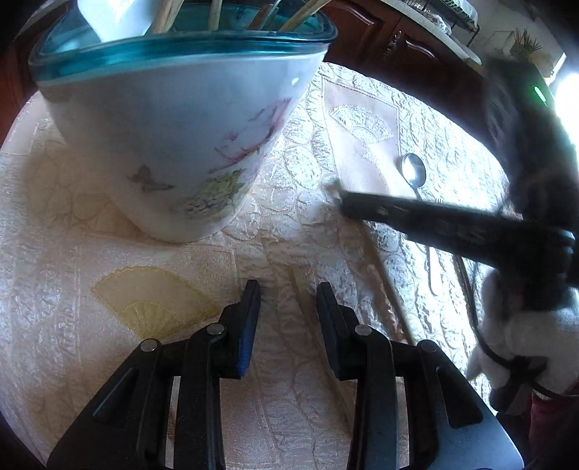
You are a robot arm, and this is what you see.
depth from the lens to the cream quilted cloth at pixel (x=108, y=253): 10 cm
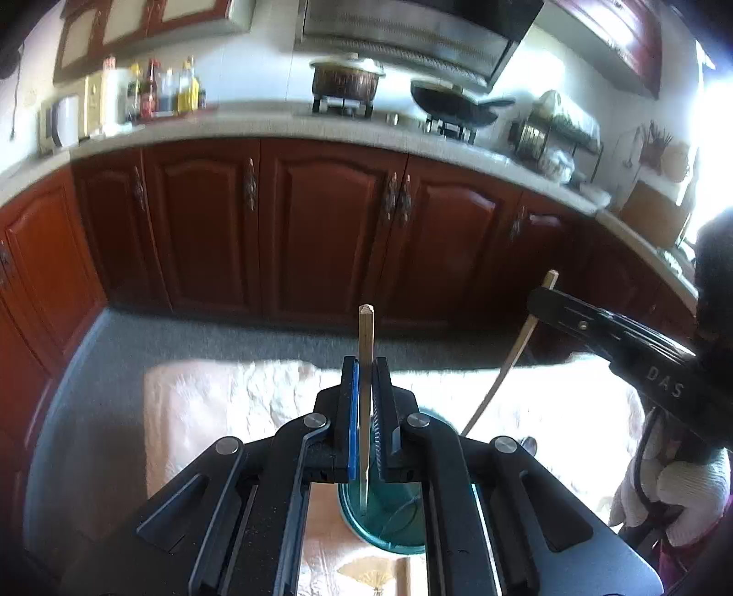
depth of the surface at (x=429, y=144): 65 cm
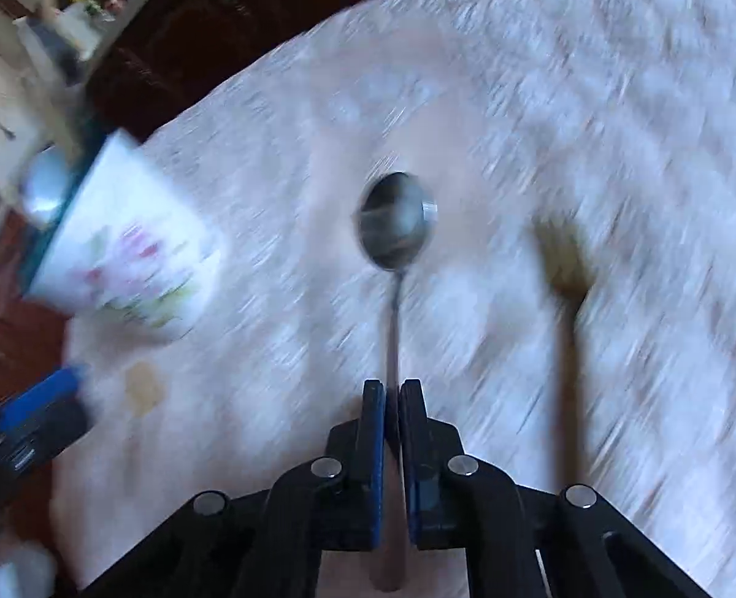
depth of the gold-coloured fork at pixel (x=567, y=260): 13 cm
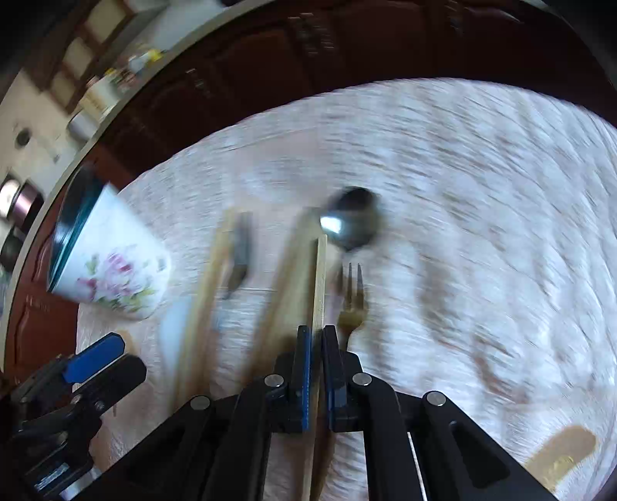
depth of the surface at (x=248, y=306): 16 cm
